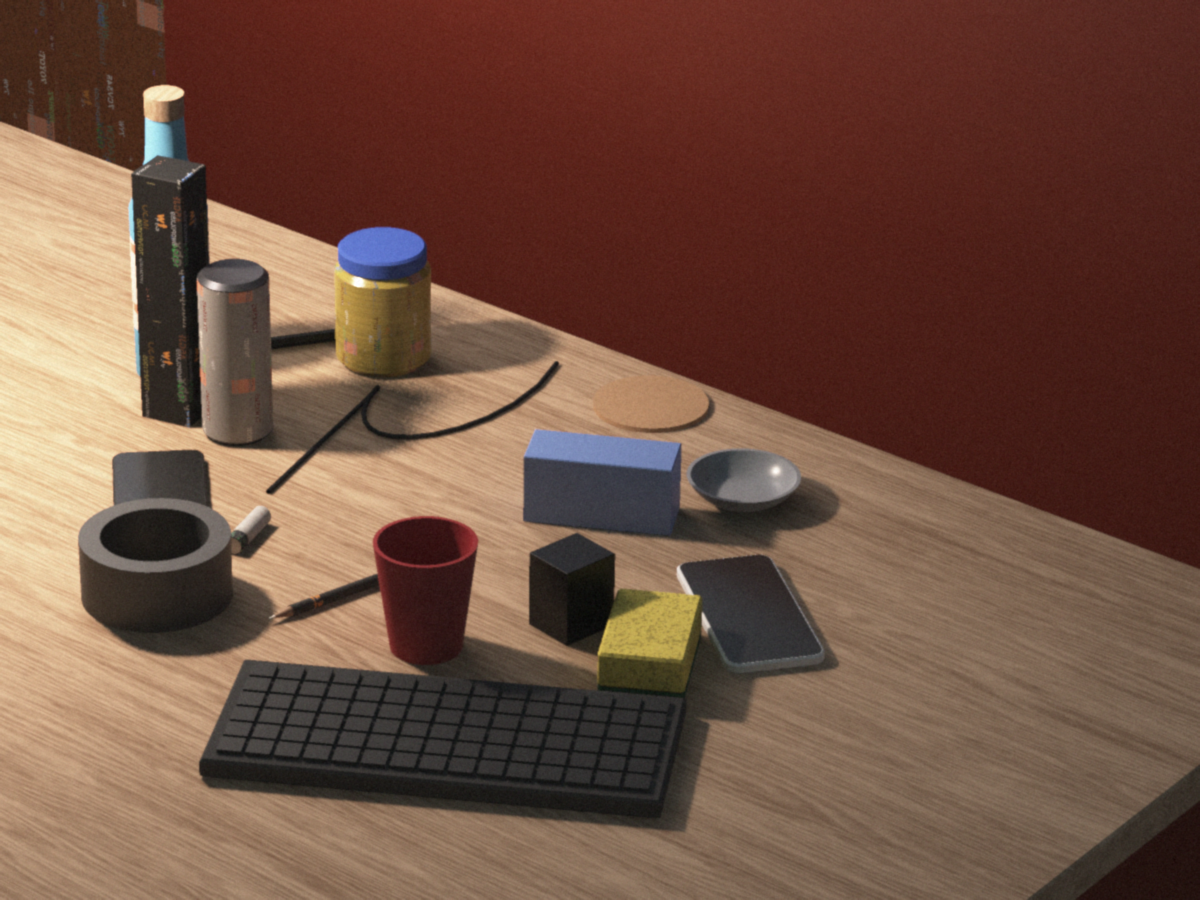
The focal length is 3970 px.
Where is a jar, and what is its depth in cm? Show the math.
Location: (383, 302)
Edge pixels: (382, 227), (382, 376)
Size in pixels = 376 − 227 = 149 px
Real size ≈ 11.6 cm
Depth = focal length × real size ÷ size in pixels = 3970 × 11.6 ÷ 149 = 309.1 cm
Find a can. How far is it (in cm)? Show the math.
Location: (235, 351)
Edge pixels: (232, 259), (237, 445)
Size in pixels = √((237 − 232)² + (445 − 259)²) = 186 px
Real size ≈ 14.0 cm
Depth = focal length × real size ÷ size in pixels = 3970 × 14.0 ÷ 186 = 298.8 cm
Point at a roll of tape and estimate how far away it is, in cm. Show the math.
Location: (155, 565)
Edge pixels: (79, 568), (231, 563)
Size in pixels = √((231 − 79)² + (568 − 563)²) = 152 px
Real size ≈ 10.4 cm
Depth = focal length × real size ÷ size in pixels = 3970 × 10.4 ÷ 152 = 271.6 cm
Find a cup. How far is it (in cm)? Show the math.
Location: (425, 586)
Edge pixels: (425, 516), (425, 664)
Size in pixels = 664 − 516 = 148 px
Real size ≈ 10.2 cm
Depth = focal length × real size ÷ size in pixels = 3970 × 10.2 ÷ 148 = 273.6 cm
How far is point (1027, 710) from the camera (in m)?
2.654
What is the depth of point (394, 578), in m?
2.660
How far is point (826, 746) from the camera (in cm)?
261.1
